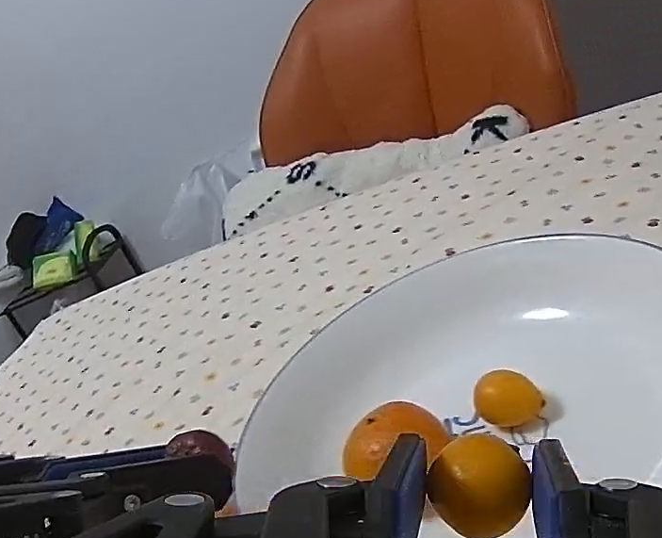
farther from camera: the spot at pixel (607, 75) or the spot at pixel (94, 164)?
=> The spot at pixel (94, 164).
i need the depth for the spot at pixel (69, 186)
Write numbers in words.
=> Two hundred seven centimetres.
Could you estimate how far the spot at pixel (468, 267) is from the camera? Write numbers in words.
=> Thirty-four centimetres.
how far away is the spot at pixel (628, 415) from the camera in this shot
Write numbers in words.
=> Twenty-five centimetres.
